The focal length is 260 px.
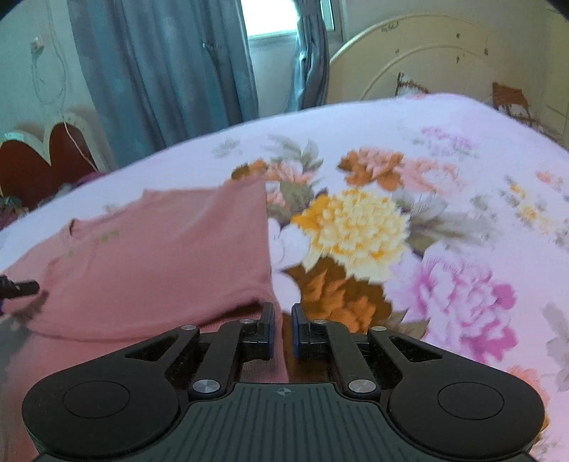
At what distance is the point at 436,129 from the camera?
388mm

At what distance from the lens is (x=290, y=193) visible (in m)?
0.31

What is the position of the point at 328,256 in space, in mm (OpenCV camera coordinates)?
(40, 9, 230)

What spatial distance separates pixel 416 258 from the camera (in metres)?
0.21

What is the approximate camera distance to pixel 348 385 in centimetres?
5.8

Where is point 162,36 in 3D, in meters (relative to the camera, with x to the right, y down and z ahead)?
(-0.545, -0.961, 0.838)

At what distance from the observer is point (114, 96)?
96.7 cm

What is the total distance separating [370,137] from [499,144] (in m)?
0.26

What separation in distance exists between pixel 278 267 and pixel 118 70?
133.1 centimetres

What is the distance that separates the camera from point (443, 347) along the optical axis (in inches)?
5.82

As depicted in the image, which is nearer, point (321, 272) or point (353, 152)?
point (321, 272)

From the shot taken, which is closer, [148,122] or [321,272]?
[321,272]

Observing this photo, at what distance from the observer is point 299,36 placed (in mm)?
946

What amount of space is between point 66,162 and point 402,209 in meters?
1.73

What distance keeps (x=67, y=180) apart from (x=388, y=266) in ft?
5.86

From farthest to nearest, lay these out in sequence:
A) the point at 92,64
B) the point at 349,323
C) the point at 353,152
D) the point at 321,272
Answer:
the point at 92,64, the point at 353,152, the point at 321,272, the point at 349,323

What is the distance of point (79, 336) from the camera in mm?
191
